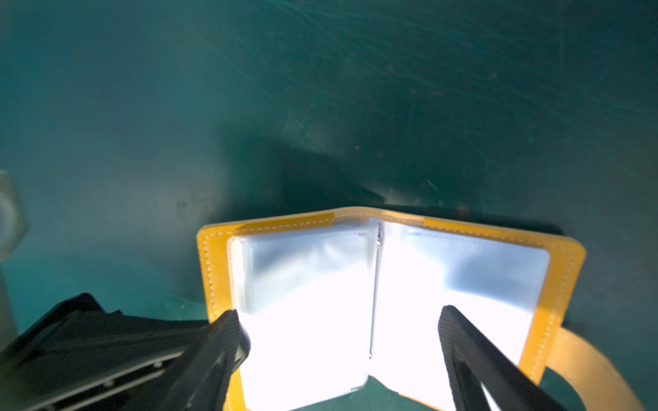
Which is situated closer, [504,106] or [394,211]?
[504,106]

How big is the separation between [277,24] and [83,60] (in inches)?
5.61

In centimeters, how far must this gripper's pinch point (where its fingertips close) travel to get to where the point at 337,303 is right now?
1.8

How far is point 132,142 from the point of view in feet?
0.510

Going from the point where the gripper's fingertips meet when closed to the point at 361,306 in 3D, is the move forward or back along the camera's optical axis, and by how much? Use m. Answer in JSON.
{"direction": "forward", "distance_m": 0.021}

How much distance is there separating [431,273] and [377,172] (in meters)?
0.050

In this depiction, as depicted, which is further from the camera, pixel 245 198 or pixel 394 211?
pixel 245 198

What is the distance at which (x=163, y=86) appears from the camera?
135 millimetres

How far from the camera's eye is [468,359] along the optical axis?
76mm

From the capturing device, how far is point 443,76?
92 millimetres

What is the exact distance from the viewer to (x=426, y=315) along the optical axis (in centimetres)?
11.2

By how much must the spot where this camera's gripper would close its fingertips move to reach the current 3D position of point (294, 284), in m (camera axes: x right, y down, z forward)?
(-0.016, -0.010, 0.010)

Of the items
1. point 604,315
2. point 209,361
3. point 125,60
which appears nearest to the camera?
point 209,361

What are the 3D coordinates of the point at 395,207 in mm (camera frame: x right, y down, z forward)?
(31, 9, 113)

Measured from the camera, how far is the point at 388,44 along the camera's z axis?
0.310 feet

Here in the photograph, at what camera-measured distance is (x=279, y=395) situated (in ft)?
0.381

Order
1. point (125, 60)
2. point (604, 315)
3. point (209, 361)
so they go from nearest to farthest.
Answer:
point (209, 361) → point (604, 315) → point (125, 60)

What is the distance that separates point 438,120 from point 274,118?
77mm

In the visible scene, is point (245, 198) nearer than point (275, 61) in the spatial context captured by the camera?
No

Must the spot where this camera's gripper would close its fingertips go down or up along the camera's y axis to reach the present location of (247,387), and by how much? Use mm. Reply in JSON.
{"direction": "down", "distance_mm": 40}

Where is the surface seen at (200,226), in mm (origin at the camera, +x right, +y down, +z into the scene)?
(-90, 25, 159)

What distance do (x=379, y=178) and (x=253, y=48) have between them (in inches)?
3.36

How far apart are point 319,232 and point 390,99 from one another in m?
0.062

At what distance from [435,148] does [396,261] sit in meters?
0.052

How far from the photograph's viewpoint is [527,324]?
0.100m

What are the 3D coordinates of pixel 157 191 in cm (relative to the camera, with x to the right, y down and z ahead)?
(-12.2, 0.2, 16.2)

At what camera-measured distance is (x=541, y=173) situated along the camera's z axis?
0.091 metres
